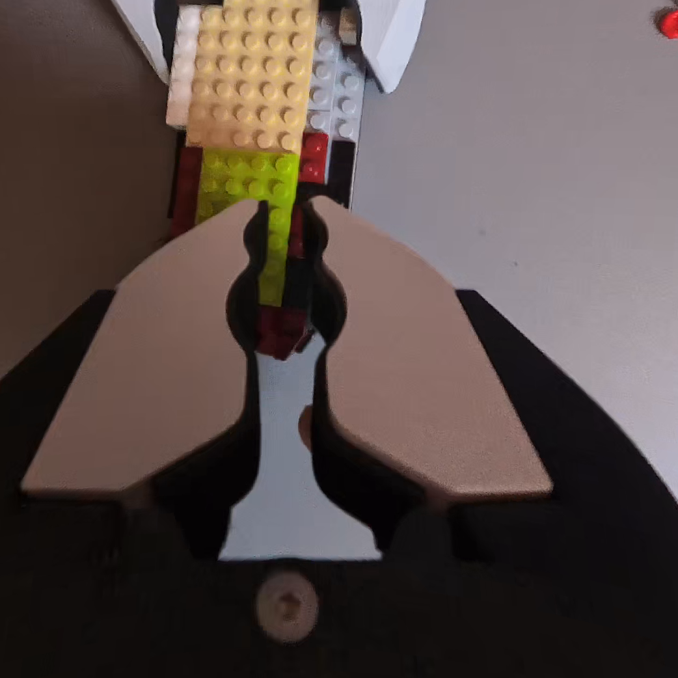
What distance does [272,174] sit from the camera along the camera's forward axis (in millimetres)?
158

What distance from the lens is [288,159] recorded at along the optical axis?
0.514 ft

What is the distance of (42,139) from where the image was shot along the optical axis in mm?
189

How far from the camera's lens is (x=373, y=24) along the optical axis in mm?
137

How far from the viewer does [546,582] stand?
0.207 ft

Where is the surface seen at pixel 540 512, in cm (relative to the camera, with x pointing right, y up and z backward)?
(2.3, -1.9, -6.9)

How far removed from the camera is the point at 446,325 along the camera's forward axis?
91 millimetres

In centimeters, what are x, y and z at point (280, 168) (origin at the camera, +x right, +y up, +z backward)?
(-1.9, 5.4, -15.6)

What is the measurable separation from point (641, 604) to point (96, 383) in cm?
7.0

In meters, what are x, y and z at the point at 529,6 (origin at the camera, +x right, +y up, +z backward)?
(0.062, 0.109, -0.161)

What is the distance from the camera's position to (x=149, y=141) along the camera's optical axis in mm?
184

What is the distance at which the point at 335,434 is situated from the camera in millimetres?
74

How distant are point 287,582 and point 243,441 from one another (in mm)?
21

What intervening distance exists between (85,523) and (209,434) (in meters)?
0.017

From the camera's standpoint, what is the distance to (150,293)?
92 mm

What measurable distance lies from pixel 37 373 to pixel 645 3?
196 mm
